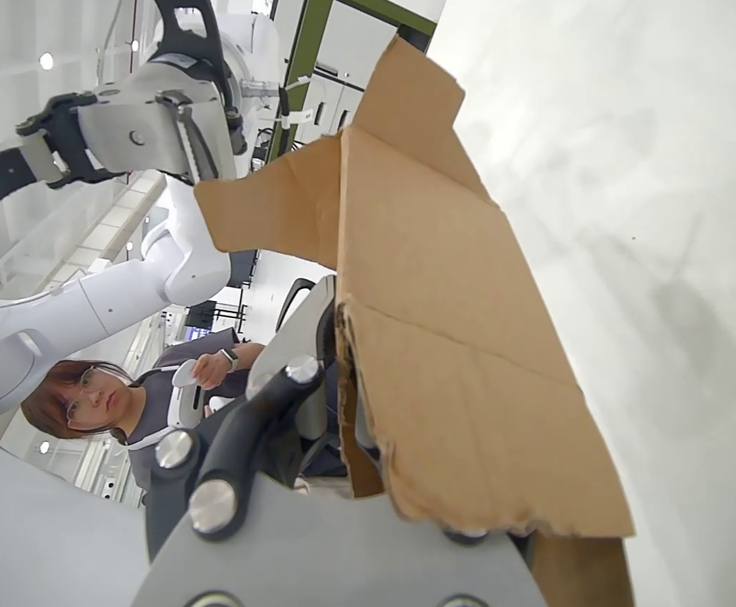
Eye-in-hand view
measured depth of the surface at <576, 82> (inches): 9.8
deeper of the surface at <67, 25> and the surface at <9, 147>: surface at <67, 25>
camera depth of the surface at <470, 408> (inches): 2.9
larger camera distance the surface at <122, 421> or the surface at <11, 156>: surface at <122, 421>
